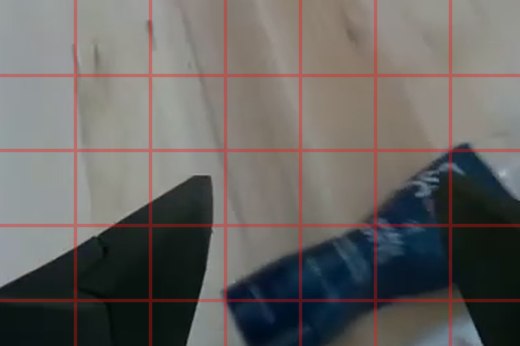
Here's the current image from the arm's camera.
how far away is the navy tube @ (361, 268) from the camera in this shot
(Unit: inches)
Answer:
I'd say 5.6 inches.
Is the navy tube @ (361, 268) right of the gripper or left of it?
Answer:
Looks like right.
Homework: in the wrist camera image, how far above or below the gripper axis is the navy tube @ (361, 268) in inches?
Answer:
Move 1.6 inches down.
